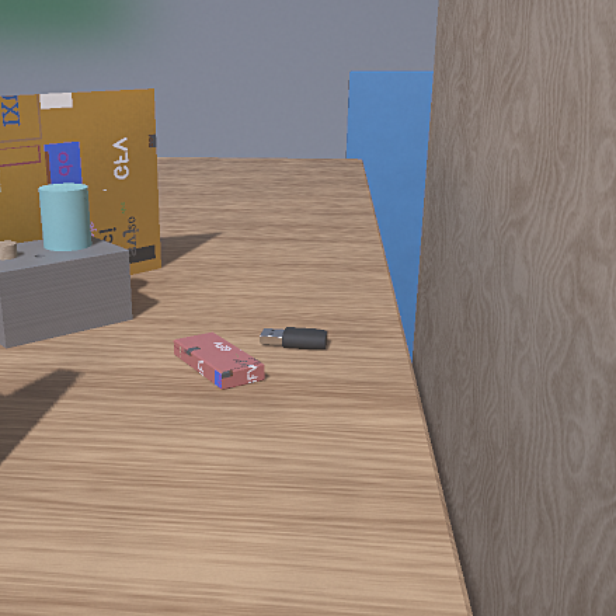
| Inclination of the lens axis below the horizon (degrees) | 18 |
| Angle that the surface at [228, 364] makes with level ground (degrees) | 2 |
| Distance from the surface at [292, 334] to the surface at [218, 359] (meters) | 0.053 |
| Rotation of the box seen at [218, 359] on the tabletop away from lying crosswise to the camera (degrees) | 56 |
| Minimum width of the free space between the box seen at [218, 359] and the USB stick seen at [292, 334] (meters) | 0.021 |
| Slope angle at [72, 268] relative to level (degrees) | 90 |
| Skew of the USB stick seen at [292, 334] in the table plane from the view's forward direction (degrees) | 83 |
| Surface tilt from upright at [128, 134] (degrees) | 0 |
